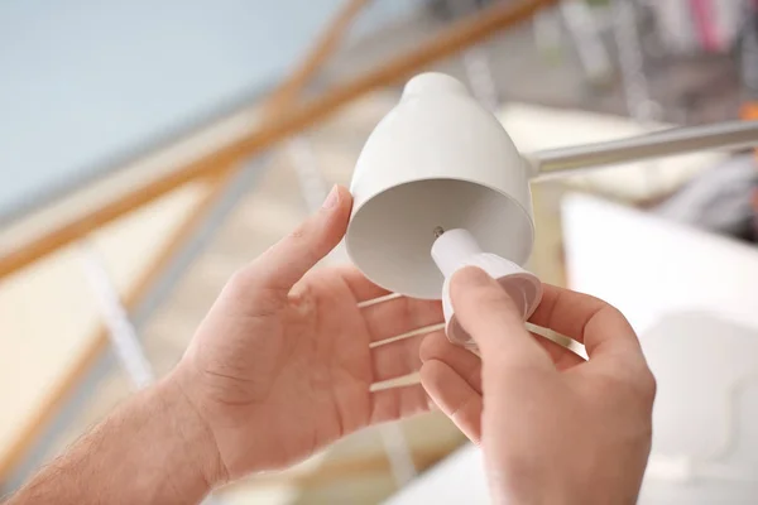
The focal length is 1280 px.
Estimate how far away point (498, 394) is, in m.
0.60
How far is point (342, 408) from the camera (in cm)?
88.0
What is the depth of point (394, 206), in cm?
75.8
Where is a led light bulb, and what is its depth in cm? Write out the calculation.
Pixel: (493, 264)
Edges: (432, 246), (533, 311)
Size in the image = sqrt((533 - 432)**2 + (311 - 246)**2) = 120 px
Actual size ~ 6.5 cm
Depth = focal length * actual size / size in the image = 1280 * 6.5 / 120 = 69.3 cm
